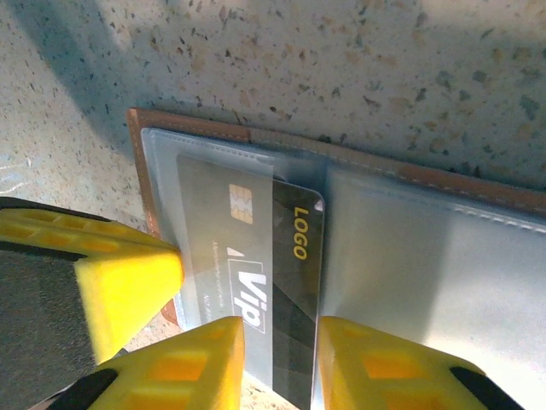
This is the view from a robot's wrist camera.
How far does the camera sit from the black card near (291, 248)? Close to 92 mm.
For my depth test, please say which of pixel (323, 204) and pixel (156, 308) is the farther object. It's pixel (156, 308).
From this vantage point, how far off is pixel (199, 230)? I'd say 116 mm.
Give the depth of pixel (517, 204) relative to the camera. I'd say 62 mm.
